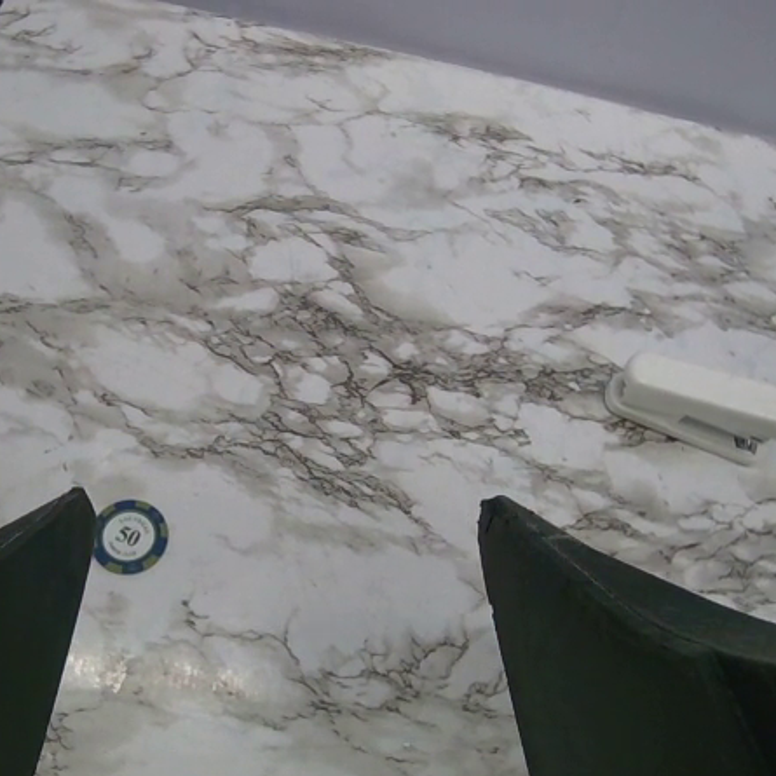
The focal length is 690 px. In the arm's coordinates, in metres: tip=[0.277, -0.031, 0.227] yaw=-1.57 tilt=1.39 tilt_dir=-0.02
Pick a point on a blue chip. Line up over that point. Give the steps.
Blue chip: at (131, 530)
Going straight down, the gripper lands at: (238, 679)
Gap right in the picture: about -0.060 m
Gap up in the picture: about 0.071 m
Picture right, in the arm's axes = (cos(yaw), sin(yaw)) = (cos(-1.57), sin(-1.57)) = (0.001, -1.000)
Picture up, in the arm's axes = (-sin(yaw), cos(yaw)) = (1.000, 0.001)
Move = gap right * picture right + gap up * picture up = -0.060 * (0.001, -1.000) + 0.071 * (1.000, 0.001) = (0.071, 0.060) m
Goal = tip + move = (0.277, -0.031) + (0.071, 0.060) = (0.348, 0.029) m
Length of the move = sqrt(0.071^2 + 0.060^2) = 0.093 m
Lined up to begin with (within 0.02 m)? 0.093 >= 0.02, so no
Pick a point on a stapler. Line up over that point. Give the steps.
Stapler: at (724, 414)
Going straight down, the gripper lands at: (238, 679)
Gap right in the picture: about 0.273 m
Gap up in the picture: about 0.147 m
Picture right, in the arm's axes = (cos(yaw), sin(yaw)) = (cos(-1.57), sin(-1.57)) = (0.001, -1.000)
Picture up, in the arm's axes = (-sin(yaw), cos(yaw)) = (1.000, 0.001)
Move = gap right * picture right + gap up * picture up = 0.273 * (0.001, -1.000) + 0.147 * (1.000, 0.001) = (0.147, -0.273) m
Goal = tip + move = (0.277, -0.031) + (0.147, -0.273) = (0.424, -0.304) m
Length of the move = sqrt(0.147^2 + (-0.273)^2) = 0.310 m
Lined up to begin with (within 0.02 m)? 0.310 >= 0.02, so no
